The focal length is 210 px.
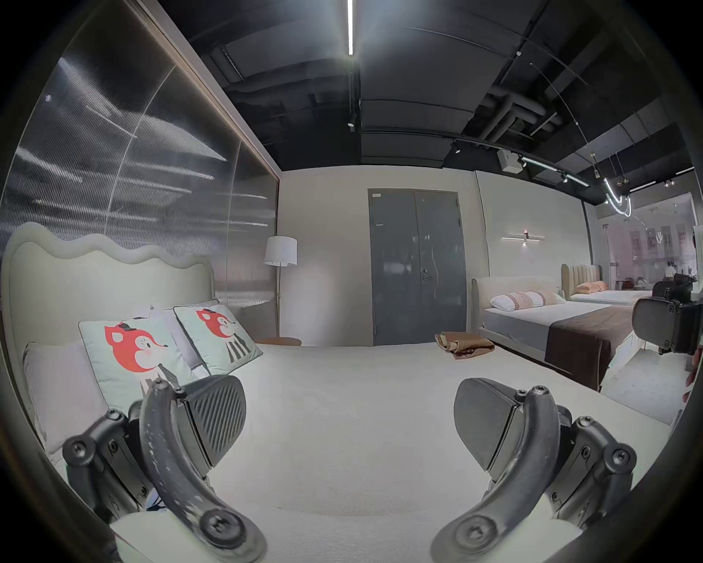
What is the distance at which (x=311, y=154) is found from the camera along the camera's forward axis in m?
2.97

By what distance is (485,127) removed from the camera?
7.804 ft

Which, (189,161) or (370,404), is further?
(189,161)

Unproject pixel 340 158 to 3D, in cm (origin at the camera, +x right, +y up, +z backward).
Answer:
(-18.6, 193.5, -294.5)

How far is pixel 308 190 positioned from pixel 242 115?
1820 millimetres

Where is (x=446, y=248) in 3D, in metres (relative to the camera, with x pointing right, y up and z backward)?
(1.401, 0.481, -2.885)

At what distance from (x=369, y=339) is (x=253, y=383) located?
227.2 centimetres

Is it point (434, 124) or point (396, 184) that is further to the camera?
point (396, 184)

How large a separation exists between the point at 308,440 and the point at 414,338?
8.849 feet

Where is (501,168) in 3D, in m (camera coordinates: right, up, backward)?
(2.787, 2.089, -2.855)

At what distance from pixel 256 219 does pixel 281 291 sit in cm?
109.6

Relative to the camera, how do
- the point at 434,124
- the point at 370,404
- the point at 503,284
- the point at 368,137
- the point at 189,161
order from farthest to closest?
the point at 503,284
the point at 368,137
the point at 434,124
the point at 189,161
the point at 370,404

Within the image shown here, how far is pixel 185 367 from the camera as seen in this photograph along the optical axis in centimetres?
55.6

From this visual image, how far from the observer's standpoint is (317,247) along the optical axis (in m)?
2.93

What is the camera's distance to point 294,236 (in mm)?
2943

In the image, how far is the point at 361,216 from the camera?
2.92 m

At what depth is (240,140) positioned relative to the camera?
5.761ft

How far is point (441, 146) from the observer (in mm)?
2353

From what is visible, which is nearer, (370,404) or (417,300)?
(370,404)

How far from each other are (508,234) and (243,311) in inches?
158.26

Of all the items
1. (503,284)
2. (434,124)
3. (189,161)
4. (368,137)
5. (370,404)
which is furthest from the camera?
(503,284)

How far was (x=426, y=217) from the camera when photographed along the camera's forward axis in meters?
2.90

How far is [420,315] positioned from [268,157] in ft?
10.18
